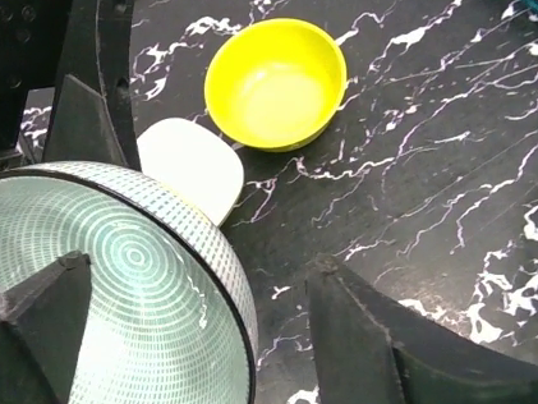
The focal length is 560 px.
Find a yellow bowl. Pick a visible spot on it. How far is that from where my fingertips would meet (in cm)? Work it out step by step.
Where the fingertips would meet: at (195, 264), depth ≈ 14.9 cm
Yellow bowl: at (277, 70), depth ≈ 48.1 cm
Forward = object depth − fingertip depth = 48.1 − 14.9 = 33.2 cm
Right of the fingertips ≈ 5.4 cm
Down from the fingertips ≈ -12.9 cm
Straight-line distance = √(forward² + right² + down²) = √(33.2² + 5.4² + (-12.9)²) = 36.0 cm
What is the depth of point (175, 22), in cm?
54.4
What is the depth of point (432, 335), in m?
0.089
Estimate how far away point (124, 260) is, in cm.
19.6
